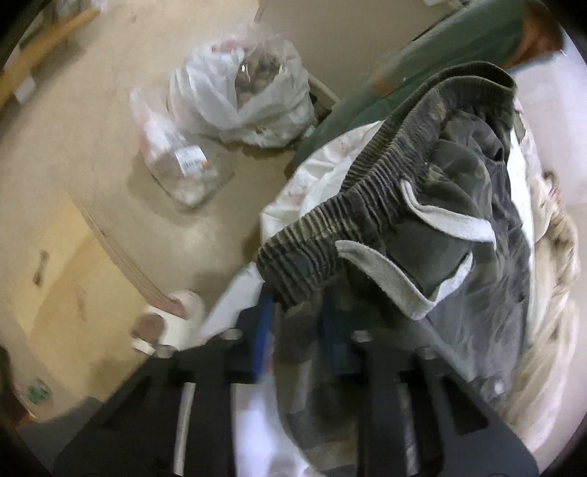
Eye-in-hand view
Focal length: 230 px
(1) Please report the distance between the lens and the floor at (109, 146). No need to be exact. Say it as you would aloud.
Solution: Forty-two centimetres.
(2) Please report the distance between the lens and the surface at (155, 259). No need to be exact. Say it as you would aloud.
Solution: Forty-seven centimetres.
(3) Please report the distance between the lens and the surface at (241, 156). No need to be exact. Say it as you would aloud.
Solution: Fifty-six centimetres.
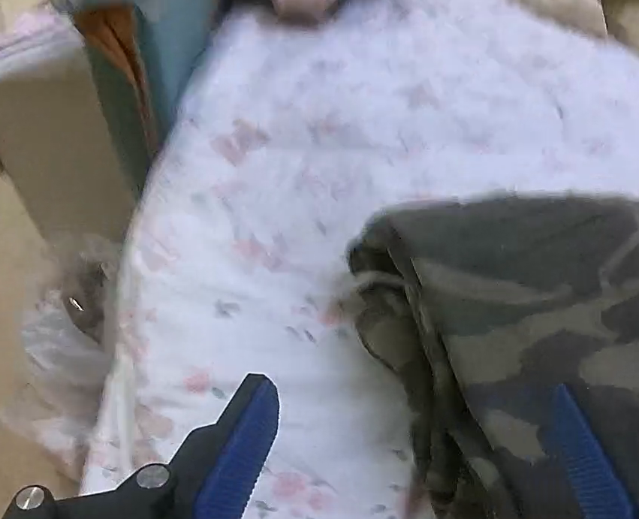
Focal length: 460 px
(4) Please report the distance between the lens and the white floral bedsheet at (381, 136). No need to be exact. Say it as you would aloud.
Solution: Fifty-one centimetres.
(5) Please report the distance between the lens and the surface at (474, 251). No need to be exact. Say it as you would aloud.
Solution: Twenty-seven centimetres.
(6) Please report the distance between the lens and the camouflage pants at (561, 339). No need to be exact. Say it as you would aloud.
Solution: Twenty-three centimetres.
